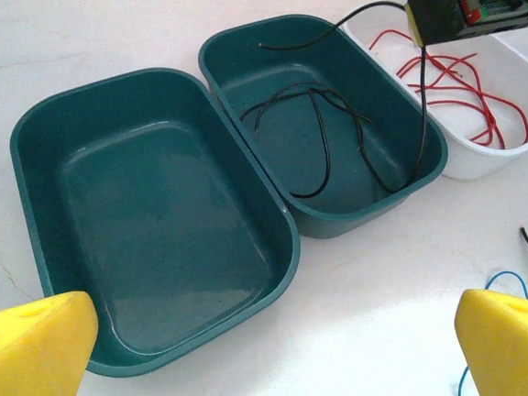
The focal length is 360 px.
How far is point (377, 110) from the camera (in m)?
0.376
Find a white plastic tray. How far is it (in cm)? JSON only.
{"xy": [510, 77], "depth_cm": 40.9}
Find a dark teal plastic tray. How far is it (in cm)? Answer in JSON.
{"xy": [155, 214], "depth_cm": 32.1}
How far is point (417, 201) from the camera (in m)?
0.354
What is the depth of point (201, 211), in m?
0.326
